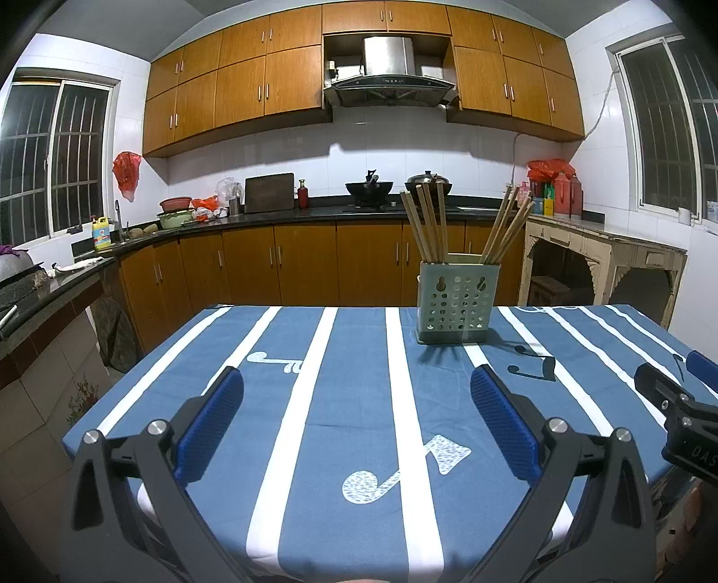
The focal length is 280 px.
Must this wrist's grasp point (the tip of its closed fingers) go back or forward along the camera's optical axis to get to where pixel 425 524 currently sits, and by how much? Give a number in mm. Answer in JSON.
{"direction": "forward", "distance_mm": 35}

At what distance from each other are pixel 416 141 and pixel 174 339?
2.016 meters

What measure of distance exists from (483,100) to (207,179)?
2264 millimetres

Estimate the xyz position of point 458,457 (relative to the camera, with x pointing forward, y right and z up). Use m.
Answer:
(0.233, 0.103, -0.169)

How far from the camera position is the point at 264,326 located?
1.721 feet

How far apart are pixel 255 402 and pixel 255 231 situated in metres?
1.443

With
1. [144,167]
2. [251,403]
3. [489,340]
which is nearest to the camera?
[251,403]

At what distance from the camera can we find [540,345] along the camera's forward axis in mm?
416

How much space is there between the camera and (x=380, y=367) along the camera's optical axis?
1.302 ft

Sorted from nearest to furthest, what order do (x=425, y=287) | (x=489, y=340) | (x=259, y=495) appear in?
(x=259, y=495), (x=425, y=287), (x=489, y=340)

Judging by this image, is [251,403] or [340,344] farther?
[340,344]

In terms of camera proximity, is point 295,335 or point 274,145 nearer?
point 295,335

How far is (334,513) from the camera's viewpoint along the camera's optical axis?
18.1cm

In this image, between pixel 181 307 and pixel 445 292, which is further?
pixel 181 307

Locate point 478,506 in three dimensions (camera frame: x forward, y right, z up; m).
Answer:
(0.173, 0.108, -0.191)

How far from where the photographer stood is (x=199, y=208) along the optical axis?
1936 millimetres

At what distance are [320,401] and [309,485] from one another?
12.5cm

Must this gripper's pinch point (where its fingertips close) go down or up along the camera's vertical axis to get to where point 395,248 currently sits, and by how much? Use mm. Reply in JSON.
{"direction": "up", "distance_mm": 288}

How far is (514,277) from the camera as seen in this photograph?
1562 millimetres

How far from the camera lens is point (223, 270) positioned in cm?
167.2

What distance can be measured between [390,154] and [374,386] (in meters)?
1.933

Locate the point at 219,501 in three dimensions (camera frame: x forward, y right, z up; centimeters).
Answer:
(17.8, -13.0, -19.6)

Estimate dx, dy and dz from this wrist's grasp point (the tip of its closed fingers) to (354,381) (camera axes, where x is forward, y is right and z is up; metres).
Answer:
(0.236, -0.005, -0.088)

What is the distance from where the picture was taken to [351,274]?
1.637 meters

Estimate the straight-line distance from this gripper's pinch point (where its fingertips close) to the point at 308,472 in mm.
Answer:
176

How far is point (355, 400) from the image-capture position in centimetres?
33.0

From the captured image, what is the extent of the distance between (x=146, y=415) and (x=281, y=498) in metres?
0.228
